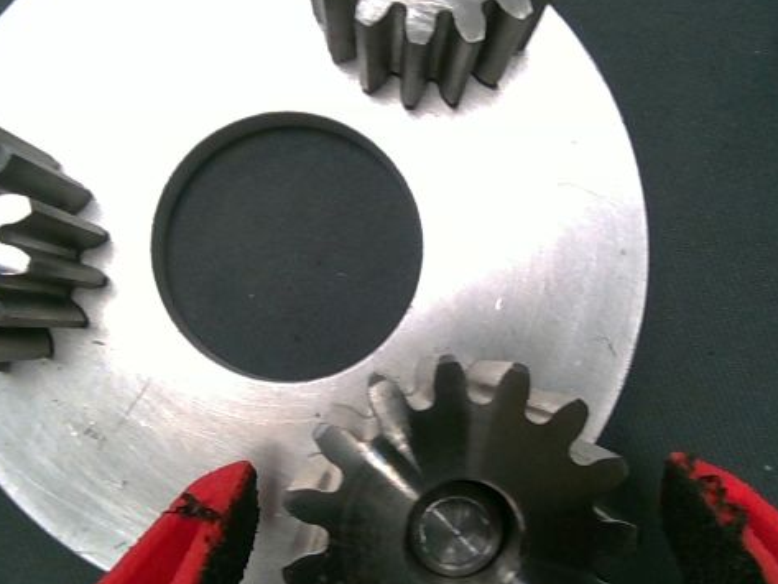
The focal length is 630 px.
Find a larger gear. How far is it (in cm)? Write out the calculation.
Pixel: (467, 538)
Edges: (325, 534), (631, 541)
Span in the image = sqrt((631 - 325)^2 + (541 - 534)^2) = 306 px
True span ≈ 4.2 cm
Distance from the camera = focal length * true span / span in the image = 630 * 4.2 / 306 = 8.6 cm
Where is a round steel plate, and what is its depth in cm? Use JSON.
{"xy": [160, 37], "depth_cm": 11.9}
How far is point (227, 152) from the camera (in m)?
0.126
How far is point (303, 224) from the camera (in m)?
0.126
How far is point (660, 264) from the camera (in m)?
0.130
